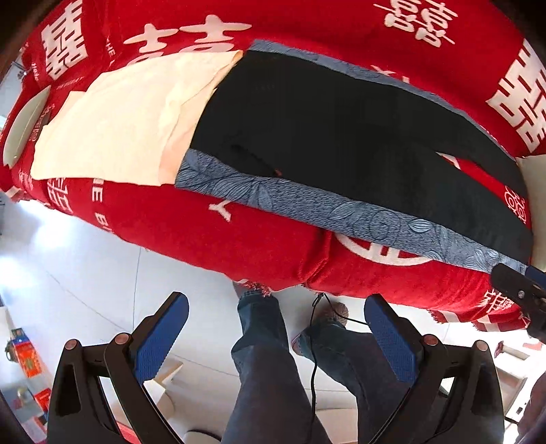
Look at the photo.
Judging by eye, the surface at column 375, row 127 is 28 cm from the camera.
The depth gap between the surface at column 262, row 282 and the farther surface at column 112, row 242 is 41 cm.
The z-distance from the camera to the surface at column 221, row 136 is 27 cm.
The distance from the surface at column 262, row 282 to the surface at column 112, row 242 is 82 cm.
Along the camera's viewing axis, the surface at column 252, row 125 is 27 cm out.
